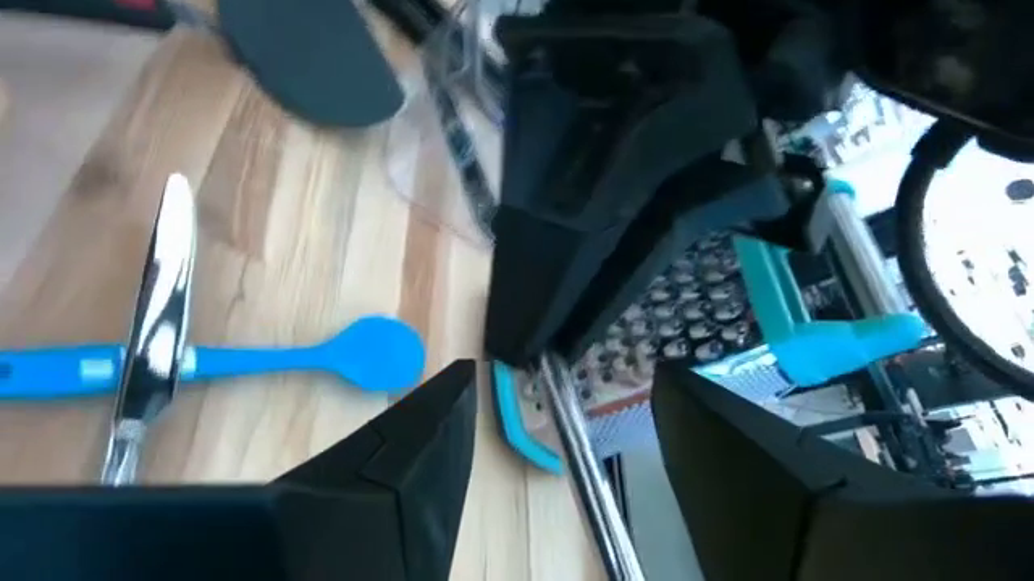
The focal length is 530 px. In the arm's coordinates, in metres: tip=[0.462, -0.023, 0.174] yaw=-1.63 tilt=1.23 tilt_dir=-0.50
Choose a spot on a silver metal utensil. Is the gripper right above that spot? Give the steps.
Silver metal utensil: pixel (155, 344)
Going straight down, the gripper lands at: (176, 527)
Offset right in the picture ≈ -0.038 m
Offset up in the picture ≈ 0.058 m
Picture right, in the arm's axes = (cos(yaw), sin(yaw)) = (cos(-1.63), sin(-1.63)) = (-0.059, -0.998)
Picture up, in the arm's axes = (-sin(yaw), cos(yaw)) = (0.998, -0.059)
Move = offset right × picture right + offset up × picture up = -0.038 × (-0.059, -0.998) + 0.058 × (0.998, -0.059) = (0.060, 0.035) m
New position = tip + move = (0.462, -0.023) + (0.060, 0.035) = (0.522, 0.012) m
Distance to move = √(0.060² + 0.035²) = 0.069 m
Lined up (within 0.02 m)? 0.069 ≥ 0.02, so no
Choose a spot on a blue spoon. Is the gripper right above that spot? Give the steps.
Blue spoon: pixel (375, 352)
Going straight down, the gripper lands at: (176, 527)
Offset right in the picture ≈ 0.063 m
Offset up in the picture ≈ 0.104 m
Picture right, in the arm's axes = (cos(yaw), sin(yaw)) = (cos(-1.63), sin(-1.63)) = (-0.059, -0.998)
Picture up, in the arm's axes = (-sin(yaw), cos(yaw)) = (0.998, -0.059)
Move = offset right × picture right + offset up × picture up = 0.063 × (-0.059, -0.998) + 0.104 × (0.998, -0.059) = (0.100, -0.069) m
New position = tip + move = (0.462, -0.023) + (0.100, -0.069) = (0.562, -0.092) m
Distance to move = √(0.100² + (-0.069)²) = 0.121 m
Lined up (within 0.02 m)? 0.121 ≥ 0.02, so no
